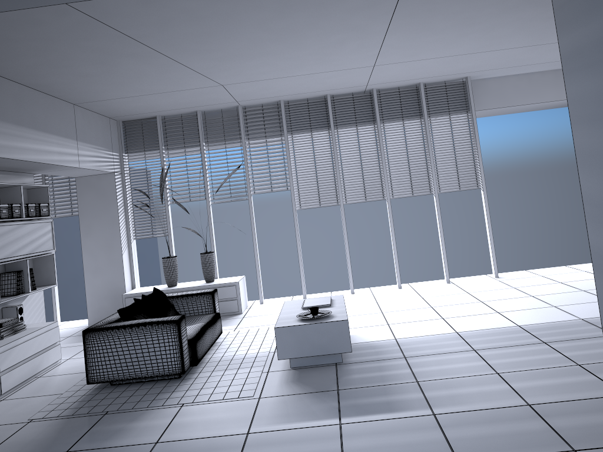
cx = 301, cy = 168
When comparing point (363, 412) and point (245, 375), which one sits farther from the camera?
point (245, 375)

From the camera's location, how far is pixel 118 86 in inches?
241

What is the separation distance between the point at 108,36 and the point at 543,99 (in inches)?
260

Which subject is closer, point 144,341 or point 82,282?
point 144,341

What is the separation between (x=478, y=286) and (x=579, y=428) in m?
4.41

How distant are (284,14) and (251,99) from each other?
338 centimetres

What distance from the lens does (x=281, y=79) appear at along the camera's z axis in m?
6.73

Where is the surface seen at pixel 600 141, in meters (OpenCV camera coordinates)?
(0.88, -0.08, 1.53)

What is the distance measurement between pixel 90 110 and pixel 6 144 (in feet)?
6.98

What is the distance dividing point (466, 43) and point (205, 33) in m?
3.12

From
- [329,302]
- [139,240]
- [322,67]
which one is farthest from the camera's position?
[139,240]

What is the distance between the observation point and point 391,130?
8.02 metres

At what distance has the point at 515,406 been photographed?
330 centimetres

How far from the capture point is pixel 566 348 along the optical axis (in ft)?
14.0

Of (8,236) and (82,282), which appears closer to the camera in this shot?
(8,236)

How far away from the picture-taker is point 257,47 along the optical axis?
5.25 meters

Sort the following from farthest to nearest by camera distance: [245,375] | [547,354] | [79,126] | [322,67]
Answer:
[79,126] → [322,67] → [245,375] → [547,354]

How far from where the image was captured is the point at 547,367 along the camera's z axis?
12.8 feet

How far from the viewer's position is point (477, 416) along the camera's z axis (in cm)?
323

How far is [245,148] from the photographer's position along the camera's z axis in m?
7.99

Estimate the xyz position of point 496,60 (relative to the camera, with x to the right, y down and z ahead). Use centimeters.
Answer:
(267, -147, 710)

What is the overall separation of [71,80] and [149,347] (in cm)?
300

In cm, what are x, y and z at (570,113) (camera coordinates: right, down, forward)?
(87, -18, 168)
